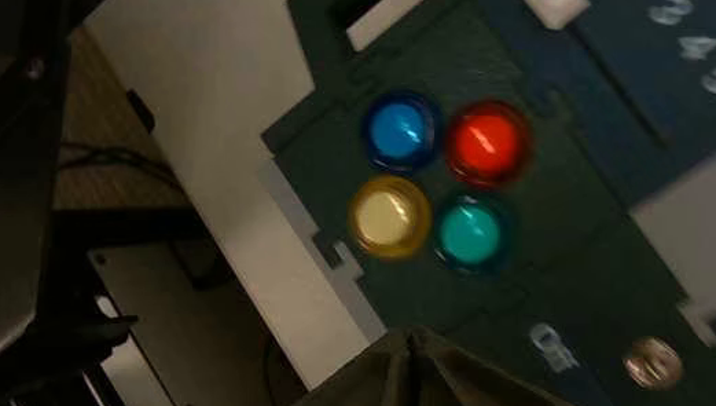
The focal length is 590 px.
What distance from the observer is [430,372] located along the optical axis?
0.11 meters

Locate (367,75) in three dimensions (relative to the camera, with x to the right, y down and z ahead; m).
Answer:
(0.004, -0.049, 0.232)

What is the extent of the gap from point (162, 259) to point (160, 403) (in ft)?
0.52

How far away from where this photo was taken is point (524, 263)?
216 mm

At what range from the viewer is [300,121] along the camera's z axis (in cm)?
24.1

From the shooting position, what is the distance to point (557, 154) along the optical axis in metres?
0.21

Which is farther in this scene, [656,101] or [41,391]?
[41,391]

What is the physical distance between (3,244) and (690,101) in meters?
0.29

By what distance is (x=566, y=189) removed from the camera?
0.694 feet

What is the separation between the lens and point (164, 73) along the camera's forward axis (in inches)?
14.02

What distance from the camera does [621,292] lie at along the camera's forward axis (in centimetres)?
20.6

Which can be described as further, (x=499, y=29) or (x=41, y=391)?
(x=41, y=391)

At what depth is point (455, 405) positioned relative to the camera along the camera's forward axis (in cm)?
9.0

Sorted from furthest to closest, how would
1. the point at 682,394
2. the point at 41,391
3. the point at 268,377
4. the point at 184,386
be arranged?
the point at 268,377 > the point at 184,386 > the point at 41,391 > the point at 682,394

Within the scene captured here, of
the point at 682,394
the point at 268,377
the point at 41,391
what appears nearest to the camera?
the point at 682,394

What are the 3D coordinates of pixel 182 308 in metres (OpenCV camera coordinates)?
(-0.161, 0.098, 0.533)

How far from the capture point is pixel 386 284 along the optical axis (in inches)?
9.10

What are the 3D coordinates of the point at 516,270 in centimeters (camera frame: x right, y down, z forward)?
(5.9, 2.5, 21.6)

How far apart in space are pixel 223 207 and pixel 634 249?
0.23 meters

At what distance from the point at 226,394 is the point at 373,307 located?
0.32m

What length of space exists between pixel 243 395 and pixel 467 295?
364 mm

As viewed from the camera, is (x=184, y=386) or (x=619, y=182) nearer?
(x=619, y=182)

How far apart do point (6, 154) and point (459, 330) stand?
212mm
